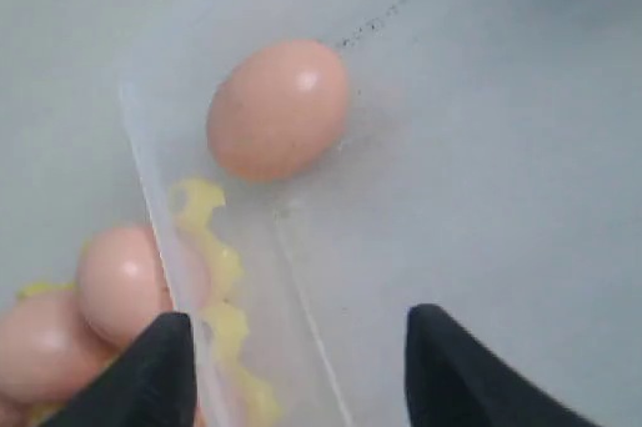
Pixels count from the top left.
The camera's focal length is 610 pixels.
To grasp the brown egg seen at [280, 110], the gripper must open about 2 in.
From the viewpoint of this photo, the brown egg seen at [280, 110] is 8 in away.
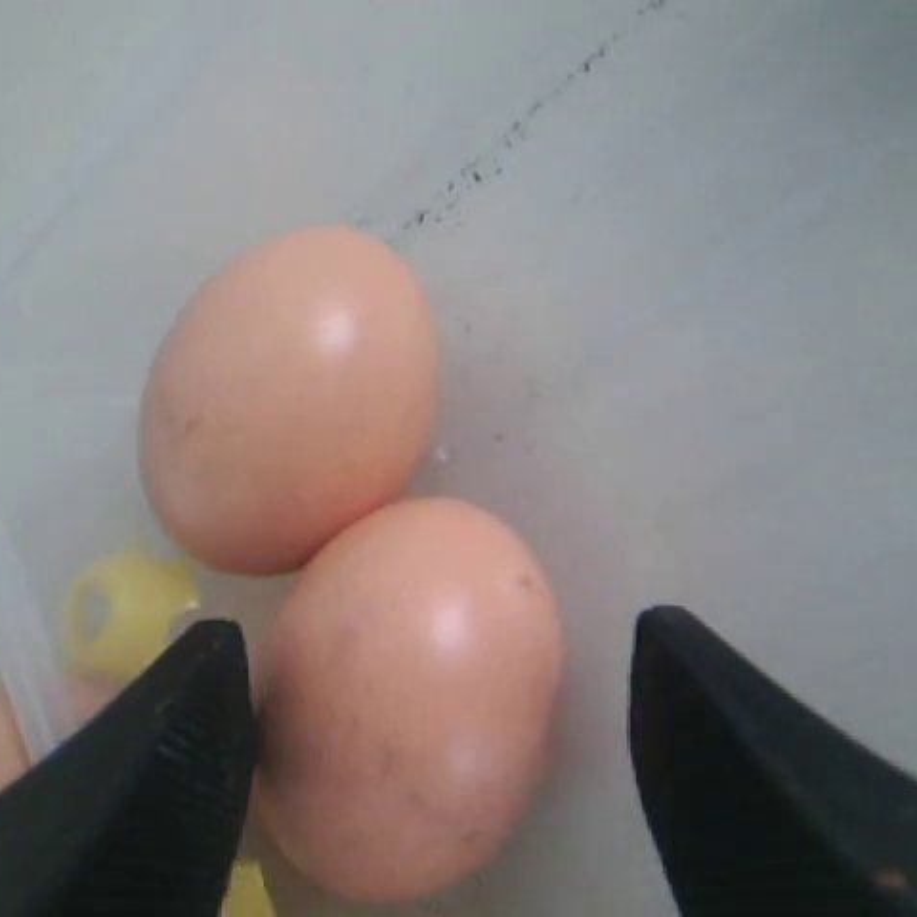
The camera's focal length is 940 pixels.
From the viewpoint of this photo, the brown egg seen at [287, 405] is 5 in away.
